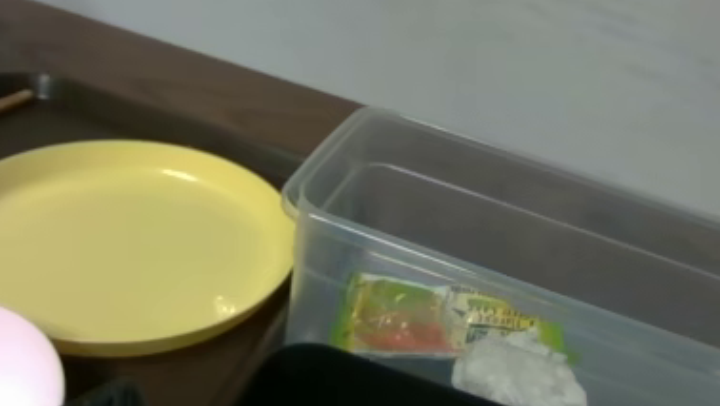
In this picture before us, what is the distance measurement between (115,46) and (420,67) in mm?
296

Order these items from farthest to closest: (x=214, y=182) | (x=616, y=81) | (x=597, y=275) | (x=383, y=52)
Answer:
(x=383, y=52) > (x=616, y=81) > (x=214, y=182) > (x=597, y=275)

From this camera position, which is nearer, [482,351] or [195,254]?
[482,351]

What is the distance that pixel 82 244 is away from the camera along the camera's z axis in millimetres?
365

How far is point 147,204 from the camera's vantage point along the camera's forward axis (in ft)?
1.338

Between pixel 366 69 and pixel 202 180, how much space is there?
9.68 inches

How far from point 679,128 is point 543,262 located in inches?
11.19

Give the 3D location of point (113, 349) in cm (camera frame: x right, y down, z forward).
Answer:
(-11.1, 6.7, 29.6)

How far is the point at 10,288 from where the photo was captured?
328 millimetres

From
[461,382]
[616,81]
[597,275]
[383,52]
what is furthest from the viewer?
[383,52]

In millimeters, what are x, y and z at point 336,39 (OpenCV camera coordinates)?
(-21, -160, 611)

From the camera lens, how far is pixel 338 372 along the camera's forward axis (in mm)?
276

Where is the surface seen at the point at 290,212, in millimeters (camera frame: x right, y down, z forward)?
(-28, 4, 262)

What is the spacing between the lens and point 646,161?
574mm

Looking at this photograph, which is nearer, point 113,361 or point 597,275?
point 113,361

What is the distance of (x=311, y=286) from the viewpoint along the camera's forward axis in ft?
0.924

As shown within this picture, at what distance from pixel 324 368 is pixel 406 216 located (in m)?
0.125

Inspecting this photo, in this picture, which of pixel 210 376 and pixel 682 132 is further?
pixel 682 132

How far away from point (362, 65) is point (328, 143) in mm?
326

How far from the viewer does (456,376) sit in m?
0.291

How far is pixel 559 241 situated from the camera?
35.9cm

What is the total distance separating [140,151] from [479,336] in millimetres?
264

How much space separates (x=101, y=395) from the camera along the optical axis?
0.302 ft
